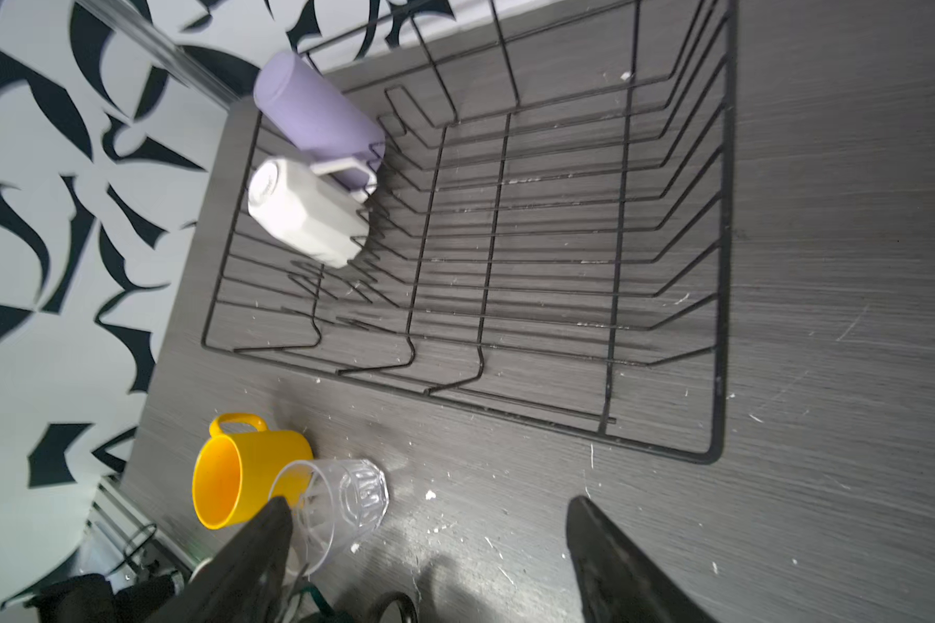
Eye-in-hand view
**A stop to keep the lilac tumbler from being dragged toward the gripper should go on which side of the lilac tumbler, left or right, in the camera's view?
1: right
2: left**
1: right

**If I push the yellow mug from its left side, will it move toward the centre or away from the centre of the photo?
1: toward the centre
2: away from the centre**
1: toward the centre

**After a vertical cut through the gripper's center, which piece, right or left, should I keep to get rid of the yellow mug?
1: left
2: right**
2: right

